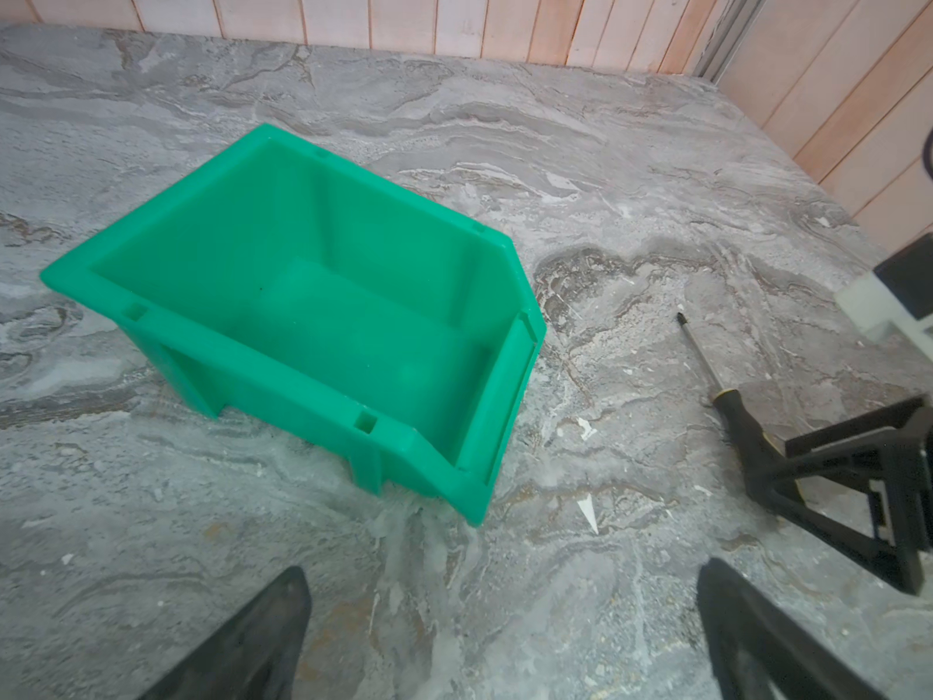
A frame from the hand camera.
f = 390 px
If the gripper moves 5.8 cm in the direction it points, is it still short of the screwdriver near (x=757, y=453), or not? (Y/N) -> Y
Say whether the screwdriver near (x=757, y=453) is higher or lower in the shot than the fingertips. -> In the shot, the screwdriver near (x=757, y=453) appears higher than the fingertips.
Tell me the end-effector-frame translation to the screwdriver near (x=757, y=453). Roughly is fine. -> The gripper should go 16 cm to the right, 8 cm down and 14 cm forward.
